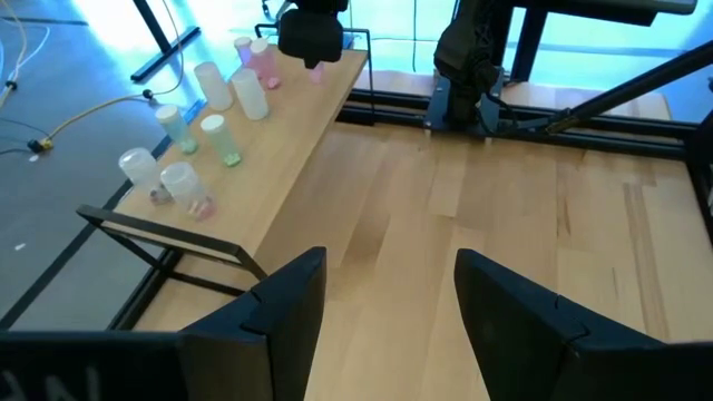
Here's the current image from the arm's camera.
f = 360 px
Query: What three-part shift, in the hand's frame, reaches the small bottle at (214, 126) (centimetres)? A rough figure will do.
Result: Left: 17 cm, up: 0 cm, forward: 31 cm.
